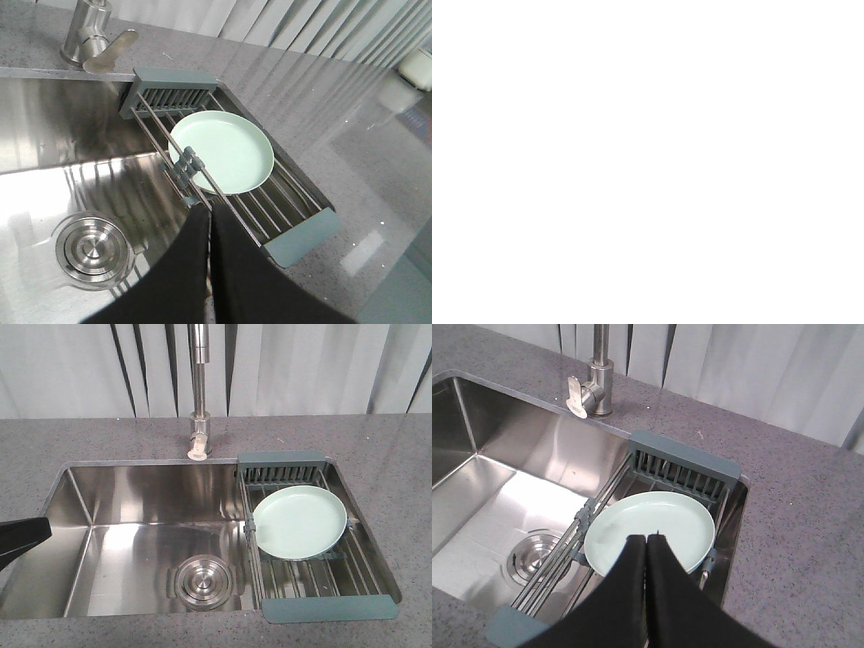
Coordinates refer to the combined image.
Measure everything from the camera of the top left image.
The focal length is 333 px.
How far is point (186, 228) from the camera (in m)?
0.097
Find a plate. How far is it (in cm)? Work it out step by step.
Position in the image: (226, 151)
Edge pixels: (196, 113), (261, 182)
Span in pixels = √((261 − 196)² + (182 − 113)²) = 95 px
Actual span ≈ 17.2 cm
Distance from the camera = focal length × actual span / span in pixels = 333 × 17.2 / 95 = 60.3 cm
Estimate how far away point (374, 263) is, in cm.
50.0
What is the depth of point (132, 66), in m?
0.561
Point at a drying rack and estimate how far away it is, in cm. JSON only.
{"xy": [300, 237], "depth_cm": 45.3}
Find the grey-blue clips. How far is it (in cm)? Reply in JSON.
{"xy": [187, 165], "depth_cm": 49.7}
